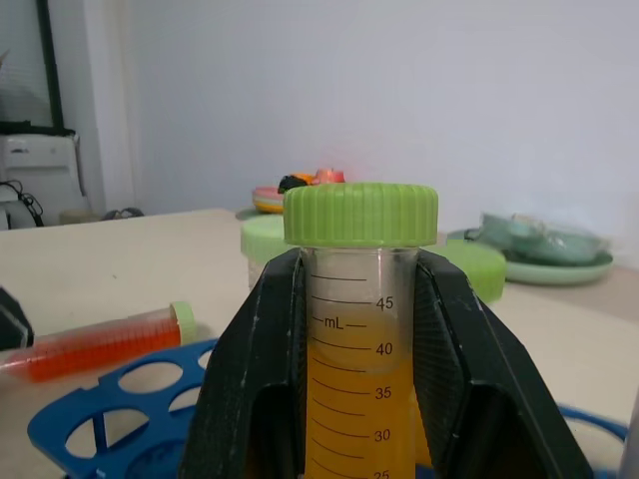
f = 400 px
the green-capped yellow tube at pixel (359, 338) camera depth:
8.5 centimetres
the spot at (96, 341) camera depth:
25.5 centimetres
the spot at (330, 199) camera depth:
8.0 centimetres
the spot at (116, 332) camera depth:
26.3 centimetres
